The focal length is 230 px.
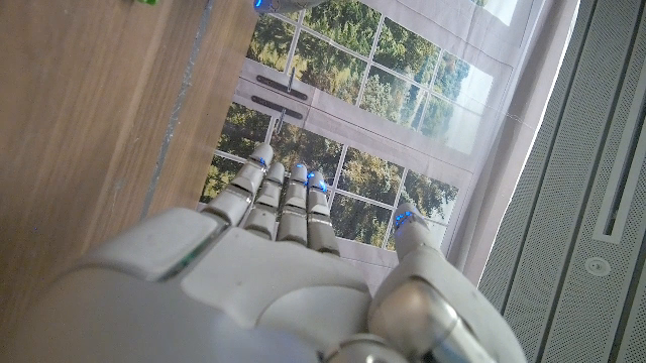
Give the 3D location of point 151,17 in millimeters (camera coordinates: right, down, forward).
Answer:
(-141, -128, 181)

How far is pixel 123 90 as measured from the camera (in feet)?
0.575

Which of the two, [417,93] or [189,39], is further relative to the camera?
[417,93]

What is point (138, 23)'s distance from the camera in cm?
17.0

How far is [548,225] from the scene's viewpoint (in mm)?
1115

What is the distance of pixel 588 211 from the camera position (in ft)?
3.337

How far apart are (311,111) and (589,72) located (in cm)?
157.3

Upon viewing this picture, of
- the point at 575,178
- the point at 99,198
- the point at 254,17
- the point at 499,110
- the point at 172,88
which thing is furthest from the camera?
the point at 575,178

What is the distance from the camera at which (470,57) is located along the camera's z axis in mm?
665

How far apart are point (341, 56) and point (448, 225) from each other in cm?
55.7

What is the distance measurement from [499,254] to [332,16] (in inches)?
53.65

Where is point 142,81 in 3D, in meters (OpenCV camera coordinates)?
(-0.158, -0.086, 0.194)

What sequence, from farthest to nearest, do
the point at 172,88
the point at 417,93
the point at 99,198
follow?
1. the point at 417,93
2. the point at 172,88
3. the point at 99,198

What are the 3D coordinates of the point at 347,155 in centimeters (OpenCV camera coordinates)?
(5.6, -8.4, 60.7)

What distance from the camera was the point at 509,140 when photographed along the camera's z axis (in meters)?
0.711

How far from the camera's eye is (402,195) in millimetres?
661

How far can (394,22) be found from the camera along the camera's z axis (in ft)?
1.975

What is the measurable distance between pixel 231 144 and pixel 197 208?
0.156 meters

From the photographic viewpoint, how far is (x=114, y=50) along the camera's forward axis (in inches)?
6.13

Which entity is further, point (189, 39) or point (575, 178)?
point (575, 178)

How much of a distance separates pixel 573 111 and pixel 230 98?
1.654 meters

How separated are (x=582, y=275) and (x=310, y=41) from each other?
140.3 cm

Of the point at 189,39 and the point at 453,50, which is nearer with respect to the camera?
the point at 189,39
